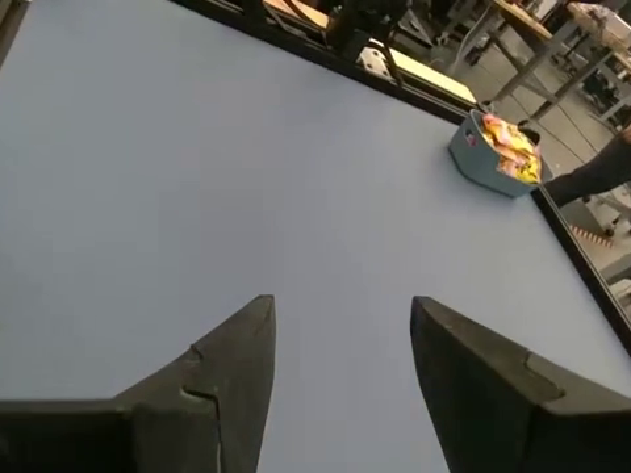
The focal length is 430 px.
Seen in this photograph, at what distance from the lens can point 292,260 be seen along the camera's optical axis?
0.346 metres

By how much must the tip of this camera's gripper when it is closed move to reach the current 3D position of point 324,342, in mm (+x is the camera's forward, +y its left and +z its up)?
(206, 2, -59)

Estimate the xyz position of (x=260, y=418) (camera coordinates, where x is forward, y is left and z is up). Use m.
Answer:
(0.086, 0.011, -0.037)

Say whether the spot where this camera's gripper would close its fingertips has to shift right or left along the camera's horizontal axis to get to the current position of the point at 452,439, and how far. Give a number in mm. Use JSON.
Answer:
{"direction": "right", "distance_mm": 18}

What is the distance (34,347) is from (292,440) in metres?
0.154

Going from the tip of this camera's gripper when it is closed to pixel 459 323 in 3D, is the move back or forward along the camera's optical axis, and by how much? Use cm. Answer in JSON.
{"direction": "back", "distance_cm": 2.0}

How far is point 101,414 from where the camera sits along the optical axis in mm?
34

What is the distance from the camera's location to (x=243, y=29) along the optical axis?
53.2 cm

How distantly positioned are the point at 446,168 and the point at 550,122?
14.546 feet

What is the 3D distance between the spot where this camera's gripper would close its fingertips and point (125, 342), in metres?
0.182

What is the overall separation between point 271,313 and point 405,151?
1.664 feet

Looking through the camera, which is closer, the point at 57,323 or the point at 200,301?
the point at 57,323

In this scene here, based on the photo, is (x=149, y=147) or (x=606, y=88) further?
(x=606, y=88)

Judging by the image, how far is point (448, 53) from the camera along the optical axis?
3779 mm

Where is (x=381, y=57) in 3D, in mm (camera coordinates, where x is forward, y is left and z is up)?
(662, -103, 278)

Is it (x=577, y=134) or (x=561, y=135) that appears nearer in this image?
(x=561, y=135)

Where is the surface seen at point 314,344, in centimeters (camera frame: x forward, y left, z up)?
(31.0, 0.0, -7.9)

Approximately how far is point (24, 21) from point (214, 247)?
25.6 cm

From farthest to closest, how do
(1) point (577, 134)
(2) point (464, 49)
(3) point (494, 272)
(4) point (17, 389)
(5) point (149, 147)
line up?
(1) point (577, 134), (2) point (464, 49), (3) point (494, 272), (5) point (149, 147), (4) point (17, 389)

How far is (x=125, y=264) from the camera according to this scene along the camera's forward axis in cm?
27.0

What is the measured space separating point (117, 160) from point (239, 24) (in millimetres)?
302

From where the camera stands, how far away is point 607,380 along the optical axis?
0.496m

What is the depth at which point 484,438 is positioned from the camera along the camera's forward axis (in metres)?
0.072

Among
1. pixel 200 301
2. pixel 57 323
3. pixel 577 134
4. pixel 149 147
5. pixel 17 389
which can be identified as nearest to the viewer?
pixel 17 389

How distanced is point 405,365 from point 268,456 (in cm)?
14.1

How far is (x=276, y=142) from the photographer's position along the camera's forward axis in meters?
0.431

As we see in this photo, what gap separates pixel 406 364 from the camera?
0.346 m
